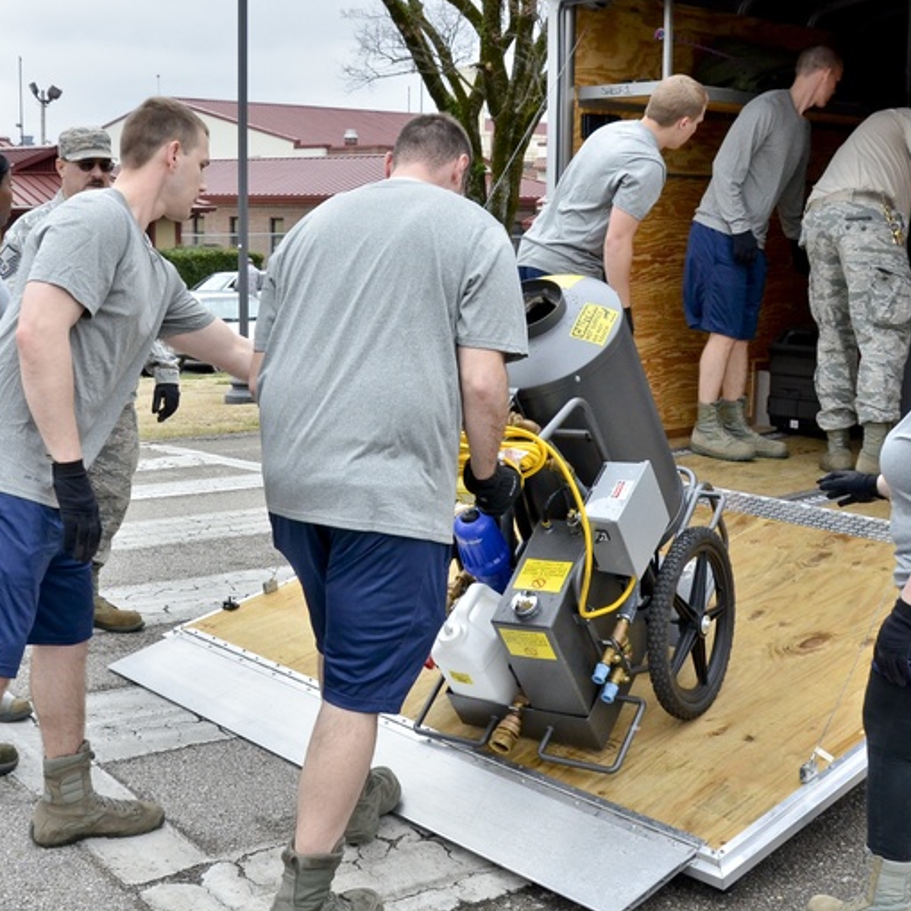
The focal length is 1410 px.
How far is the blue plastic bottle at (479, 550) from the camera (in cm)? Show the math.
Endpoints: (466, 507), (498, 593)
Real size: about 27.5 cm
Apparent size = sqrt((498 - 466)^2 + (593 - 507)^2) = 92 px
Distance = focal length * real size / apparent size = 1410 * 27.5 / 92 = 421.5 cm
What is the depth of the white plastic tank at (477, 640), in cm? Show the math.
Endpoints: (478, 581), (501, 708)
Real size: about 37.7 cm
Apparent size = sqrt((501 - 478)^2 + (708 - 581)^2) = 129 px
Distance = focal length * real size / apparent size = 1410 * 37.7 / 129 = 412.1 cm
